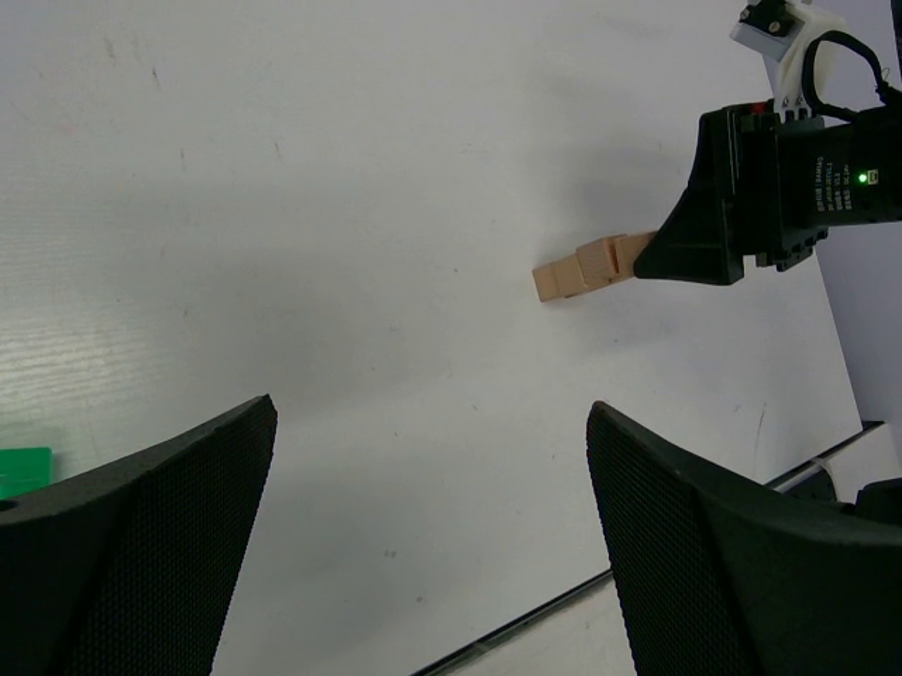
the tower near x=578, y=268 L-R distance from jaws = right 10.7 cm
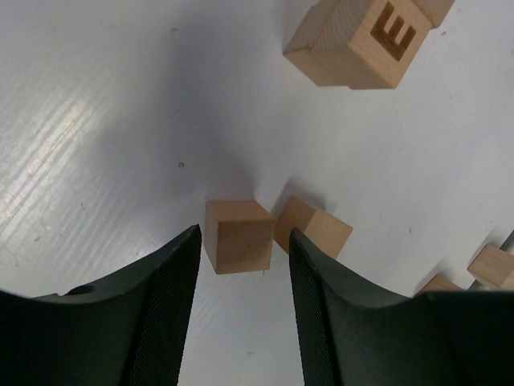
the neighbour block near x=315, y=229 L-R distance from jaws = right 3.8 cm
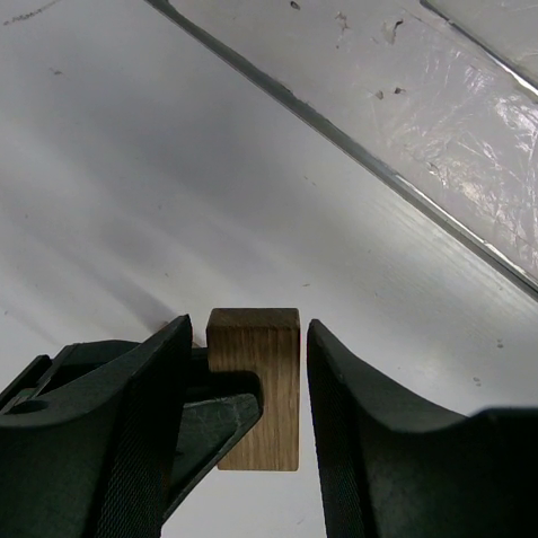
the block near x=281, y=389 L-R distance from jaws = right 1.2 cm
